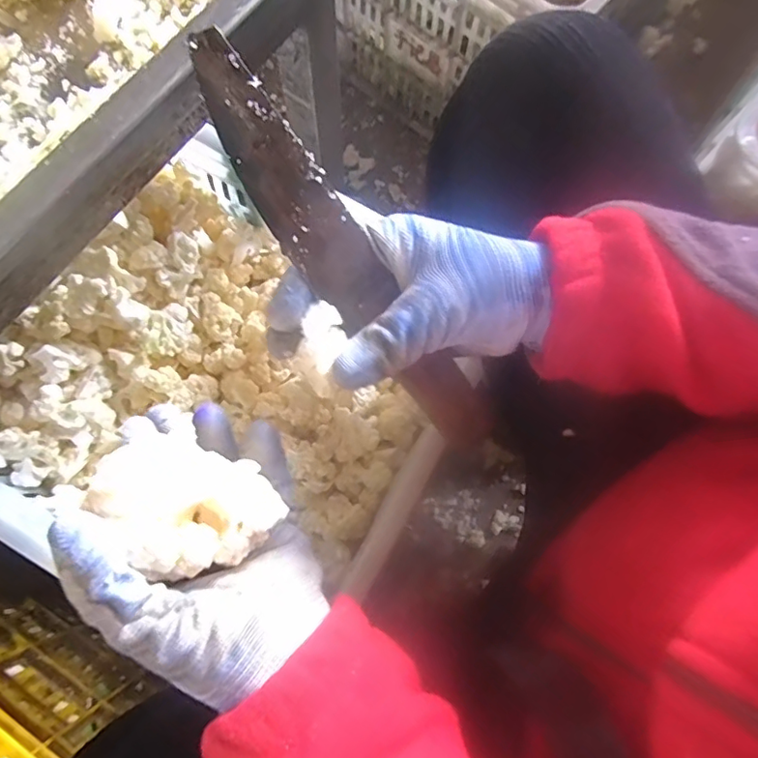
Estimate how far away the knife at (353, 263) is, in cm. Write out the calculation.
Edges: (189, 39), (473, 442)
Physical size across the view ≈ 22.9 cm
Size in pixels = √((473 - 189)² + (442 - 39)²) = 493 px
Focal length ≈ 550 px
Depth = focal length × physical size / size in pixels = 550 × 22.9 / 493 = 25.5 cm
